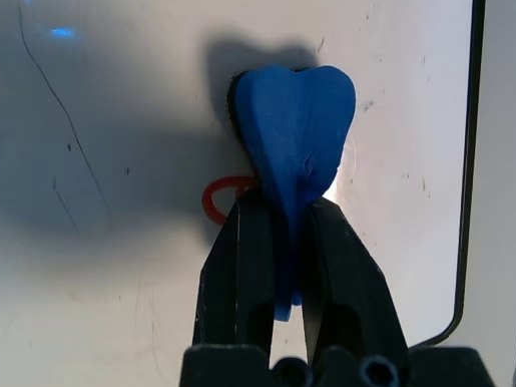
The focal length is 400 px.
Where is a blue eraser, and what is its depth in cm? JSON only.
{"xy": [295, 115], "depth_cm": 10.5}
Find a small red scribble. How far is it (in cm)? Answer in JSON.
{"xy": [219, 184], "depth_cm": 13.2}
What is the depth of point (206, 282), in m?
0.082
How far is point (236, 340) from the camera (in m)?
0.070
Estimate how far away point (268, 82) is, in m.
0.101
